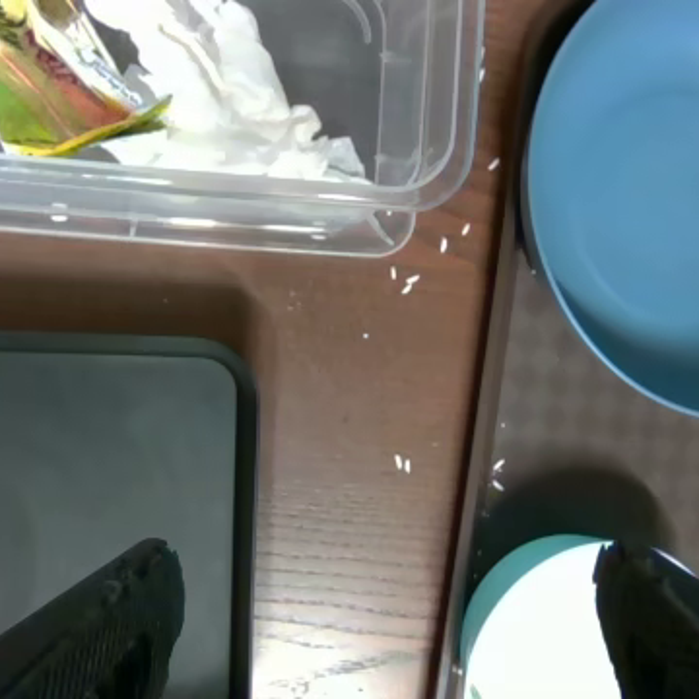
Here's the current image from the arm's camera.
> In the image from the wrist camera, what shift lines the gripper up on the wrapper near (51, 70)?
A. 114 millimeters left and 64 millimeters down
B. 114 millimeters left and 64 millimeters up
C. 114 millimeters right and 64 millimeters up
D. 114 millimeters right and 64 millimeters down
B
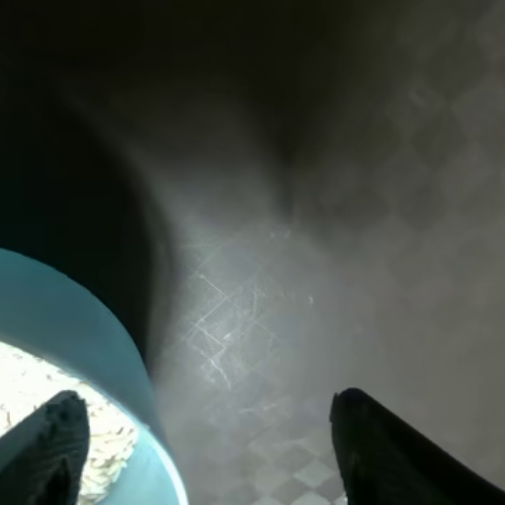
> In the image from the wrist camera, what shift lines the gripper up on the bowl near (56, 323)?
A. 29 millimeters right and 18 millimeters up
B. 29 millimeters left and 18 millimeters up
B
